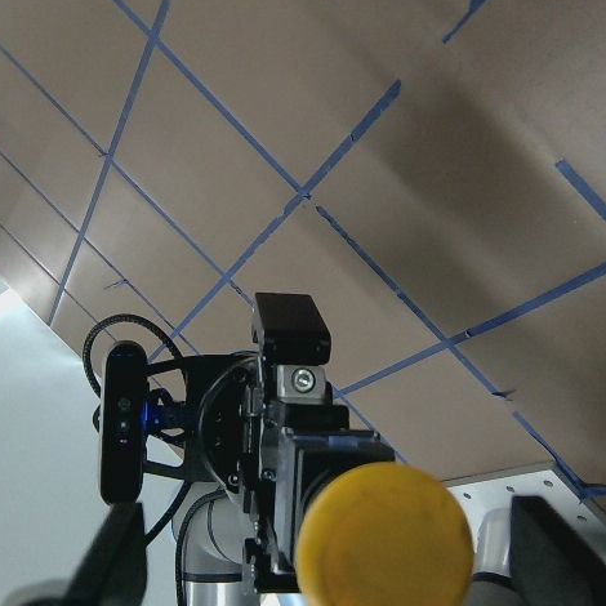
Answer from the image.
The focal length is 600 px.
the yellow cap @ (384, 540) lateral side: right
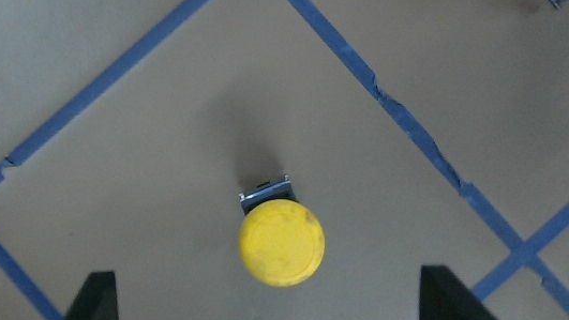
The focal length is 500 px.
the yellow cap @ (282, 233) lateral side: right
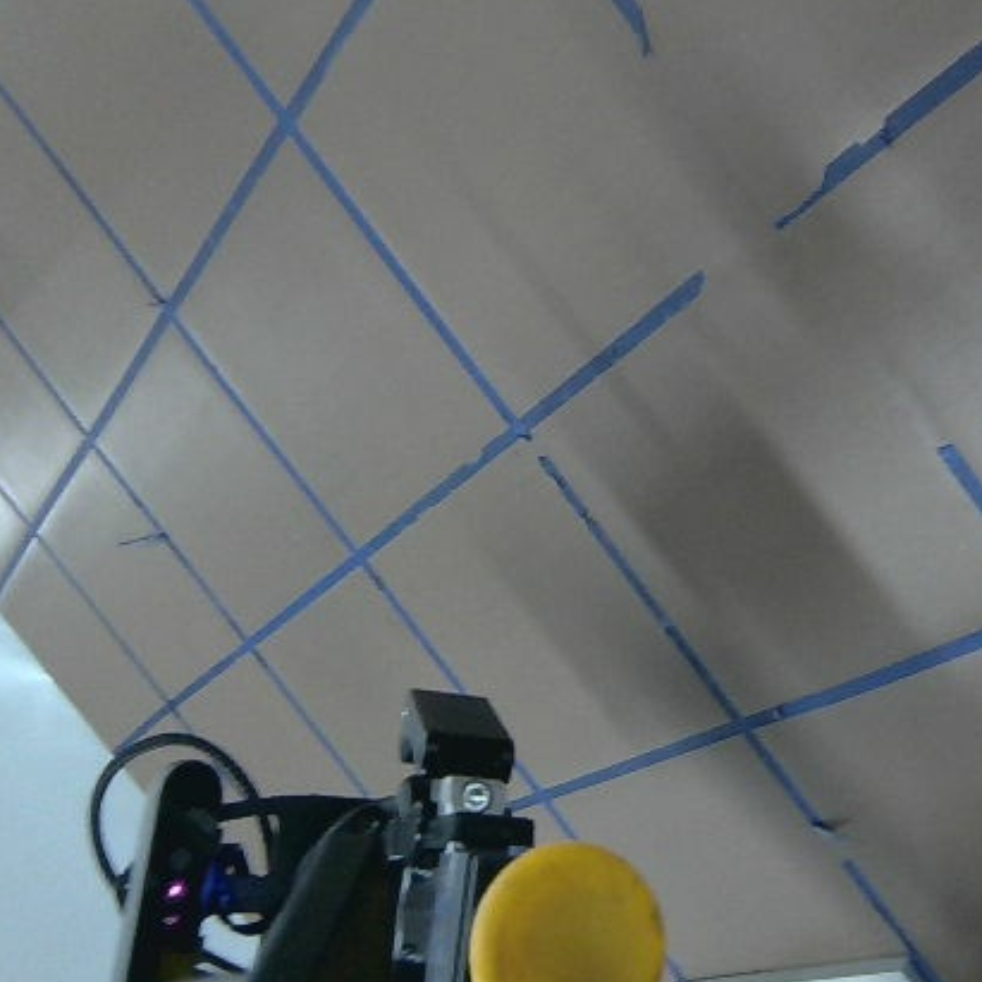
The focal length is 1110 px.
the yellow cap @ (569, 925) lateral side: left
